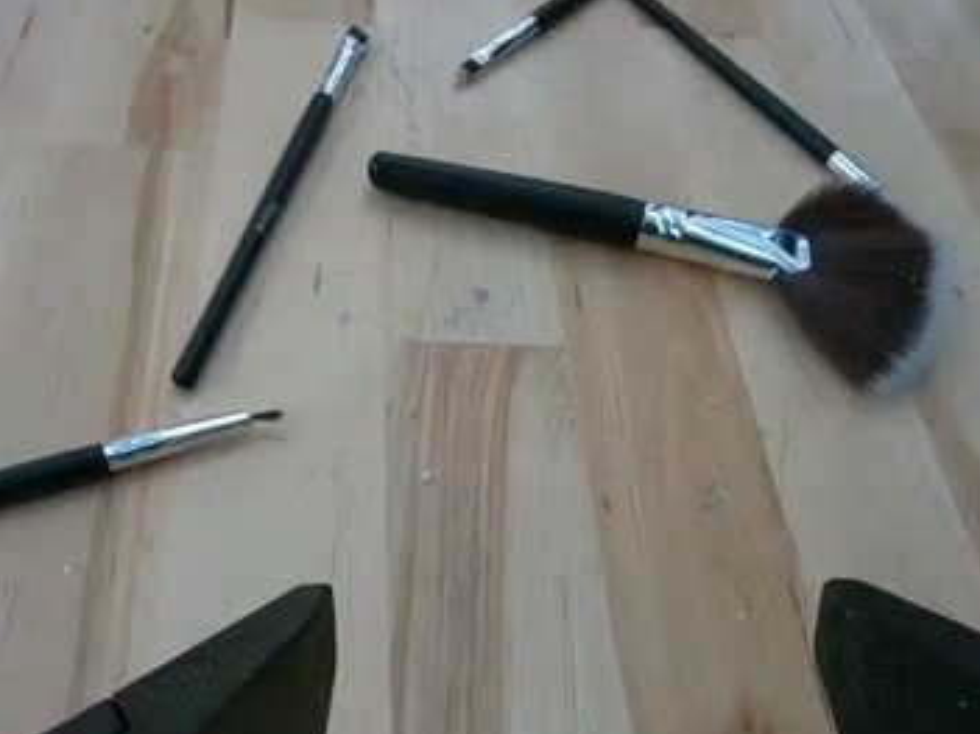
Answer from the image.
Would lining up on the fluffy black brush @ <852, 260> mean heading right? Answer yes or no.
Yes
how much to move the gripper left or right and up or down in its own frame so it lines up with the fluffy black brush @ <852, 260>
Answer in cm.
The gripper should go 7.9 cm right and 2.5 cm up.
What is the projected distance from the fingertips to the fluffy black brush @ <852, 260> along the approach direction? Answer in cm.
Close to 13.5 cm.
